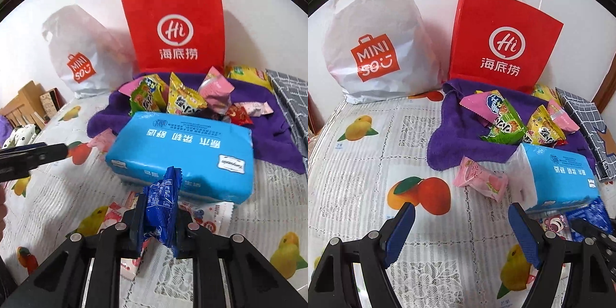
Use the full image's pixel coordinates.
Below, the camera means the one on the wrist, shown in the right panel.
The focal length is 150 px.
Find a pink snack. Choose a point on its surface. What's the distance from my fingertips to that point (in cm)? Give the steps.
Where the fingertips would meet: at (461, 204), depth ≈ 13.1 cm
Pink snack: at (481, 181), depth ≈ 18.5 cm
Forward = object depth − fingertip depth = 18.5 − 13.1 = 5.4 cm
Right of the fingertips ≈ 2.5 cm
Down from the fingertips ≈ -1.5 cm
Distance = √(forward² + right² + down²) = √(5.4² + 2.5² + (-1.5)²) = 6.1 cm
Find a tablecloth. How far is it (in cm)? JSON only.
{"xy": [367, 166], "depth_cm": 18.8}
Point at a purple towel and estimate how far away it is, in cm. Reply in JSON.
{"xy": [455, 132], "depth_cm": 20.0}
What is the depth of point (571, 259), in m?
0.055
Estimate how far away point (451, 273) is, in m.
0.134
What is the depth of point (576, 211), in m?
0.147
